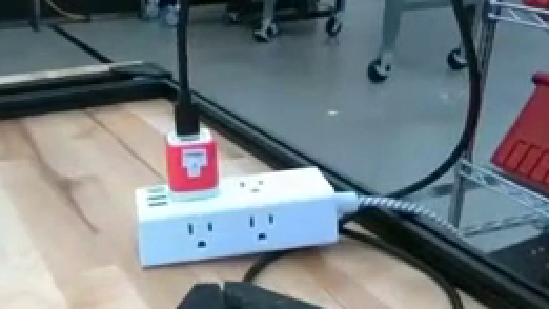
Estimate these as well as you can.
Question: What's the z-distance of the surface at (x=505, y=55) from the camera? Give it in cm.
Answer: 397.7 centimetres

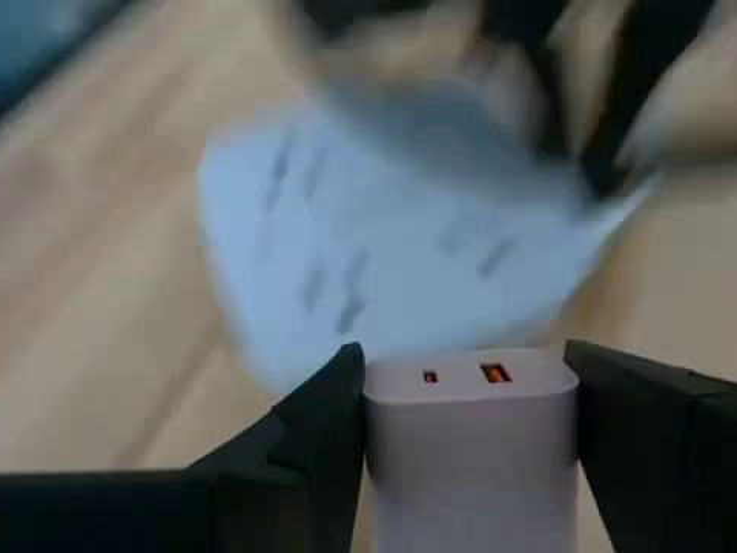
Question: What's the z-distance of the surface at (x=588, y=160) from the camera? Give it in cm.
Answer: 15.9 centimetres

